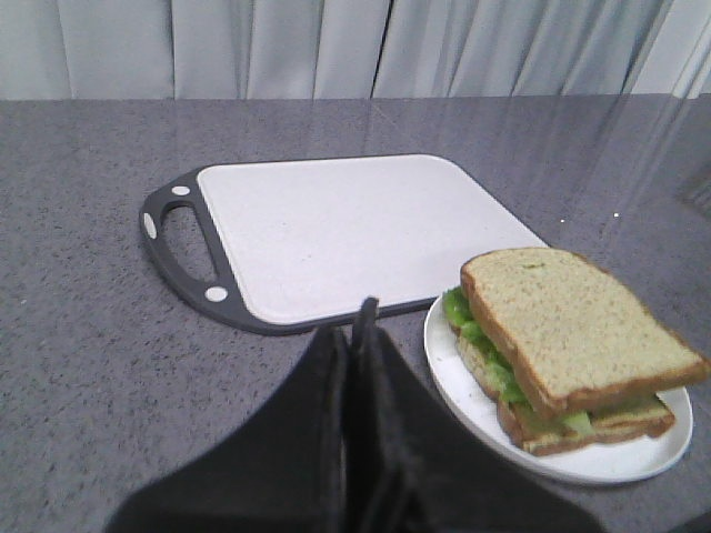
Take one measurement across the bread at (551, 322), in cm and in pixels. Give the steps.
Real span ~ 13.6 cm
Edges: (478, 256), (634, 397)
Span in the image = sqrt((634 - 478)**2 + (397 - 256)**2) = 210 px
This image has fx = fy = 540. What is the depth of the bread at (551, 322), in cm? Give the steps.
Distance from the camera = focal length * real span / span in the image = 540 * 13.6 / 210 = 35.0 cm
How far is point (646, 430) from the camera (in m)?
0.351
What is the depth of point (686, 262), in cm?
56.2
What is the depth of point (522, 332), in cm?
34.0
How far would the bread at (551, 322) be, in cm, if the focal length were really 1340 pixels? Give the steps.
Distance from the camera = focal length * real span / span in the image = 1340 * 13.6 / 210 = 86.8 cm
